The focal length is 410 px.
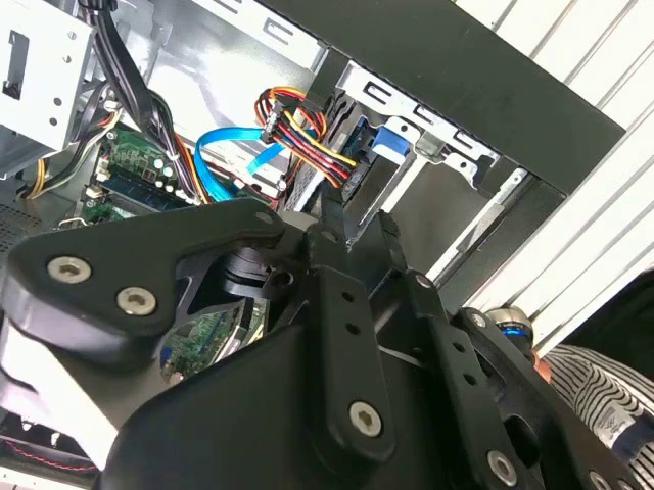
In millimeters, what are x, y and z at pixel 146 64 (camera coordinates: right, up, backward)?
(-117, 117, -264)

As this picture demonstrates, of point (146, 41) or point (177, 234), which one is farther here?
point (146, 41)

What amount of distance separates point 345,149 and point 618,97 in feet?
0.919

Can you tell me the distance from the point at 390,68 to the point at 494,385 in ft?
0.399

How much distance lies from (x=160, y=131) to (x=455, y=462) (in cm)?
26.8

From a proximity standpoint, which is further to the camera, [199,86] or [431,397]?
[199,86]

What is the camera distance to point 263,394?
67 millimetres

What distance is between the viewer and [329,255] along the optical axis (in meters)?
0.107

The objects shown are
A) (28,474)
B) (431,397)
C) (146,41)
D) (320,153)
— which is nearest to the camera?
(431,397)

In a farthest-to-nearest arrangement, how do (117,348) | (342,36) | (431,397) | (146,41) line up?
(146,41)
(342,36)
(431,397)
(117,348)

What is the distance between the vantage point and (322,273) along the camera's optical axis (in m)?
0.094

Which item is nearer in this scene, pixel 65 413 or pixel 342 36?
pixel 65 413

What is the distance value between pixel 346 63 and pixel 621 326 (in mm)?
767

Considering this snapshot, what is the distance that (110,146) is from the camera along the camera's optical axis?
337 millimetres

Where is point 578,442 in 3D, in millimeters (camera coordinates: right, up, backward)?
(53, -42, -84)

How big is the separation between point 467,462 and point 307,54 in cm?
15.1

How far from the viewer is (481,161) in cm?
19.5

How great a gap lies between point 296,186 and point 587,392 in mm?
681

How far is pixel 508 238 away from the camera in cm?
20.2

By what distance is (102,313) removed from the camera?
0.063 metres

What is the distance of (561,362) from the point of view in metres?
0.731

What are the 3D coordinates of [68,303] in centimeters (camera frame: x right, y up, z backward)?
(-3.9, -0.9, -6.1)

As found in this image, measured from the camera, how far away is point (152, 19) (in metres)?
0.252
